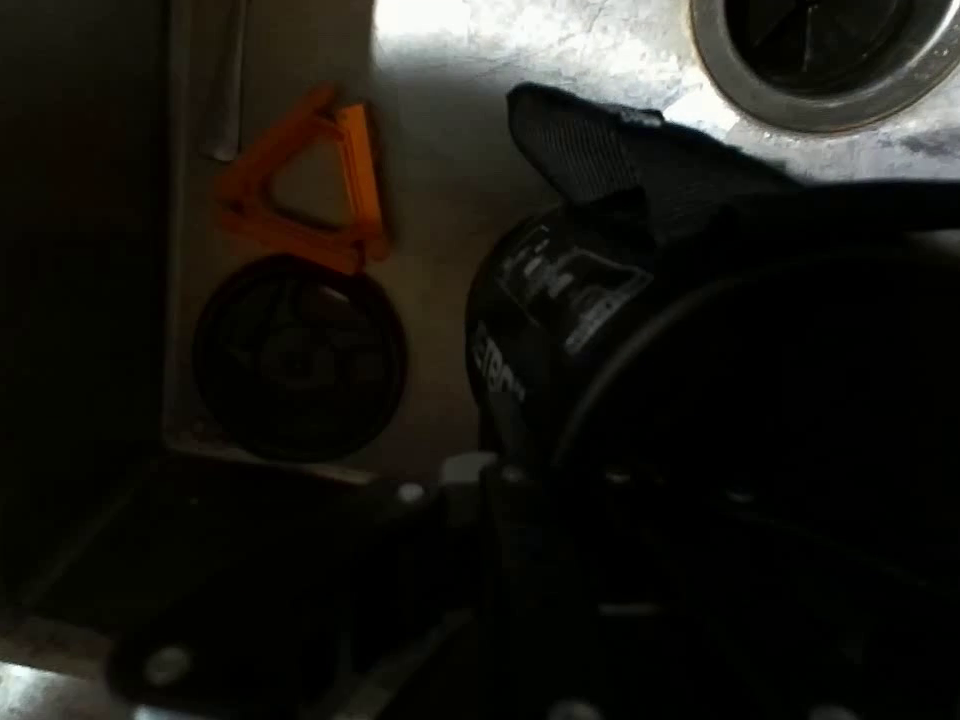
- Ignore everything else; how wide is the dark disc? Round it.
- 11 cm
- Camera distance of the dark disc? Round it.
- 37 cm
- Can you tell how far the drain is from the camera? Round it.
- 31 cm
